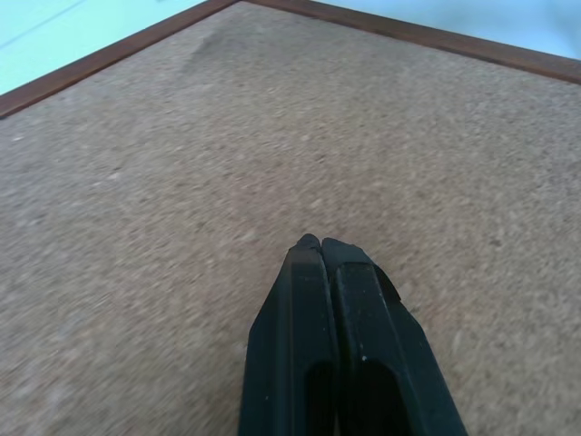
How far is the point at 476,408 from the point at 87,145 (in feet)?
0.521

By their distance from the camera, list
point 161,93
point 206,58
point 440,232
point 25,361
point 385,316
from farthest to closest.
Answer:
point 206,58 > point 161,93 > point 440,232 > point 25,361 > point 385,316

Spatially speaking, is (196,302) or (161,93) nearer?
(196,302)

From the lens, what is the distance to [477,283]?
9.8cm

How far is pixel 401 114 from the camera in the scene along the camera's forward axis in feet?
0.489

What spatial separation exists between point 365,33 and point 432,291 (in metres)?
0.162

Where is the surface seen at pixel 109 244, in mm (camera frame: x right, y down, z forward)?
(-57, 8, 112)

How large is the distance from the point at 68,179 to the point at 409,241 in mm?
124

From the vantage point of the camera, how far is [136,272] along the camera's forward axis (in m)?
0.105

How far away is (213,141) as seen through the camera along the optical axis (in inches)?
5.64

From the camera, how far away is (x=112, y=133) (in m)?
0.150

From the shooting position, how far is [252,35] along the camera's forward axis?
0.670ft

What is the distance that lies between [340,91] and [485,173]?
0.073 meters

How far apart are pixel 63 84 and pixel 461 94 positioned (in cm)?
19.1

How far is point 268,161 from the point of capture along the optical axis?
5.27 inches

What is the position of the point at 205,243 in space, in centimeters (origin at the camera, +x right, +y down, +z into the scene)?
(-2.6, 0.7, 11.1)

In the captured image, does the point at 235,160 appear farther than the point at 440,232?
Yes

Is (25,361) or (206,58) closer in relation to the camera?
(25,361)

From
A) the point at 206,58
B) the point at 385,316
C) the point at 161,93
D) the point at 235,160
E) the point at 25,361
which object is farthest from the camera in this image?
the point at 206,58

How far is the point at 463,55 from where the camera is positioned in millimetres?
180

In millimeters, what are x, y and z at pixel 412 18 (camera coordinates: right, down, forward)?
(77, -127, 223)

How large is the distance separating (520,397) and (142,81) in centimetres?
19.4

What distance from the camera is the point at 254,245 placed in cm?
11.0
